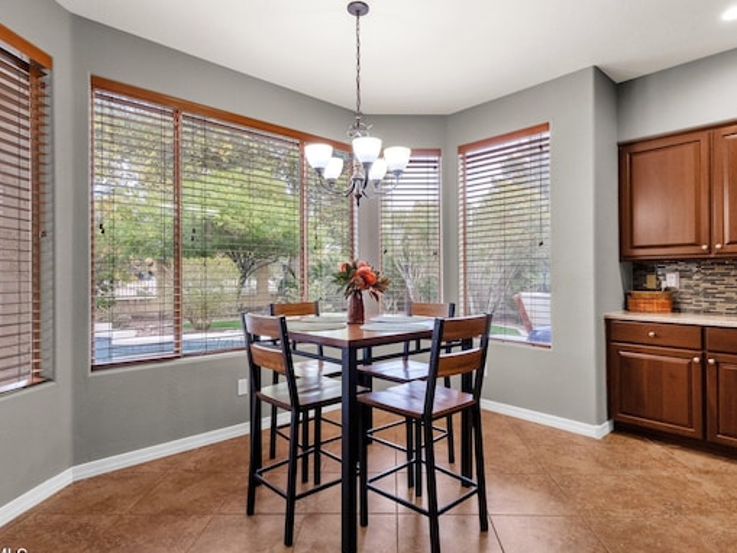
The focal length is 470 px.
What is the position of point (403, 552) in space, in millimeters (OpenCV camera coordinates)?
(146, 1141, 1942)

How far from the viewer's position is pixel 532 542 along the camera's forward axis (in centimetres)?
199

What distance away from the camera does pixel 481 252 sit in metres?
4.02

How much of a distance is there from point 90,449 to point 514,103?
12.3 feet

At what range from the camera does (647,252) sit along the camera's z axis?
3352mm

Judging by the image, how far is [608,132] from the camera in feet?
11.1

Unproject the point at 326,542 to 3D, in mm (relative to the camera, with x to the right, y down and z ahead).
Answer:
(-177, 1141, 2028)

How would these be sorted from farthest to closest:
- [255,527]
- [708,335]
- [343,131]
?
[343,131] > [708,335] > [255,527]

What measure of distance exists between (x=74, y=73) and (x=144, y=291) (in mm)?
1290

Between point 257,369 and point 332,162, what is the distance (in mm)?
1195

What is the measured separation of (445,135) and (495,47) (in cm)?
129

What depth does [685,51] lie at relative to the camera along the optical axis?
2.98m

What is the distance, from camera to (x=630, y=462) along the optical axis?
280 centimetres

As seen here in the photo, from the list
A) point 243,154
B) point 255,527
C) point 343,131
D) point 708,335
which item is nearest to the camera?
point 255,527

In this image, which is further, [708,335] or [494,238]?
[494,238]

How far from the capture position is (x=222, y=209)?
10.8 ft

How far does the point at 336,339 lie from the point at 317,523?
2.90ft

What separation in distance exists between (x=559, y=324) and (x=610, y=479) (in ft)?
3.82

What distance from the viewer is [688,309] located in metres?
3.40

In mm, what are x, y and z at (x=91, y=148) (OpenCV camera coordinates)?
(-1593, -741, 2771)

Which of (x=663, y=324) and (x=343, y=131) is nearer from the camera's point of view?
(x=663, y=324)

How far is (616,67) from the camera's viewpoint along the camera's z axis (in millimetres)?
3227

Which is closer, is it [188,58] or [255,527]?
[255,527]
